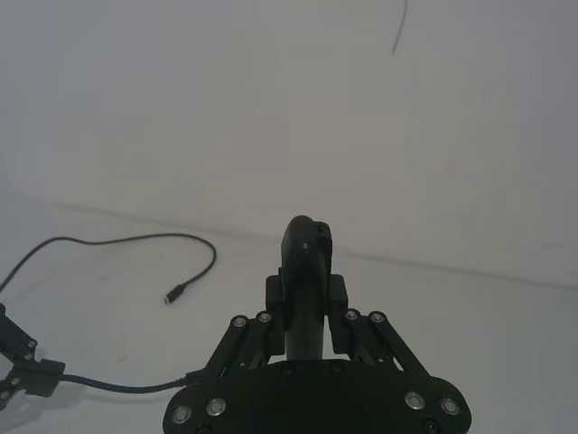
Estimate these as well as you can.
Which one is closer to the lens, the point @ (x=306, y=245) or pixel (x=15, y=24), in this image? The point @ (x=306, y=245) is nearer.
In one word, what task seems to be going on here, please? Grasping
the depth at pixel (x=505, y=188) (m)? Depth: 0.518 m.
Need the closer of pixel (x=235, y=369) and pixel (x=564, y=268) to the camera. Pixel (x=235, y=369), by the look of it.
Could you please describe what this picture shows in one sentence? A black robotic gripper holds a dark, rounded, upright object over a plain pale surface, with a dark cable ending in a small connector lying to the left.
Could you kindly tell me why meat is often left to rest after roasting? Resting helps the meat keep more of its juices when it is cut.
